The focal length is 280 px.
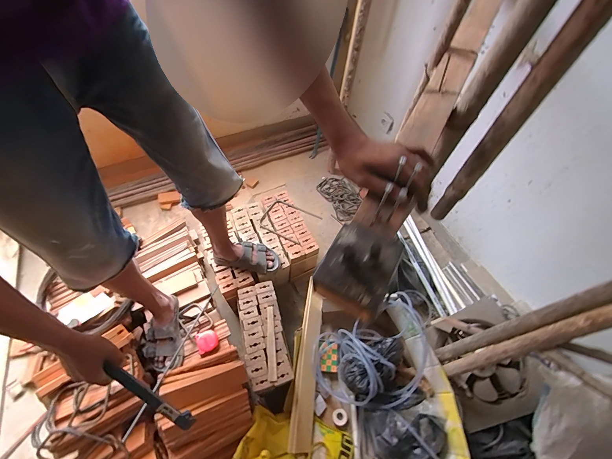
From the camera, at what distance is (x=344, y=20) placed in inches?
52.78

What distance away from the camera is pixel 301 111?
172.1 centimetres

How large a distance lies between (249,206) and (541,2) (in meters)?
1.055

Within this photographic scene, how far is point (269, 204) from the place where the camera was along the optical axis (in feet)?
4.083

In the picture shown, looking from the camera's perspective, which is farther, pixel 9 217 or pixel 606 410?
pixel 606 410

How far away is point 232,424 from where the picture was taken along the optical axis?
0.825m

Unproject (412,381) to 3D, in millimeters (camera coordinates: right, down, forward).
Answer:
(375, 536, 987)

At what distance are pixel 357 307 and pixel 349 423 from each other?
95.3 cm

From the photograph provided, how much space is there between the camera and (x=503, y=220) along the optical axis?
1.141 m

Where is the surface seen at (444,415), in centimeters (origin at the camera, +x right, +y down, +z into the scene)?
(44.2, 59.2, 89.1)

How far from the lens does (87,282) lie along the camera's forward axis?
0.631 metres

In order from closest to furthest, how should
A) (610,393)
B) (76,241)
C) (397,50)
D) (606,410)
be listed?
1. (76,241)
2. (610,393)
3. (606,410)
4. (397,50)

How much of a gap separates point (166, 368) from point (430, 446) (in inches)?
34.27

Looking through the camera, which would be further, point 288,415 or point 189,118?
point 288,415

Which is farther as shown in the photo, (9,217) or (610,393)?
(610,393)

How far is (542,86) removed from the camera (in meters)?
0.392

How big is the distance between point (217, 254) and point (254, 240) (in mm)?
167

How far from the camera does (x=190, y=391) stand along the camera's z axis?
808 millimetres

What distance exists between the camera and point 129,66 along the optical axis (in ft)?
1.535

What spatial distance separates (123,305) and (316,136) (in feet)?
4.368

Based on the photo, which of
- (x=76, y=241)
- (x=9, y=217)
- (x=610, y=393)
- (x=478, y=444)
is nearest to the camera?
(x=9, y=217)

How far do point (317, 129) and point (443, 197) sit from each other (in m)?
1.238

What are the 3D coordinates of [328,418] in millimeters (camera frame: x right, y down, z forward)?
(83, 697, 1030)
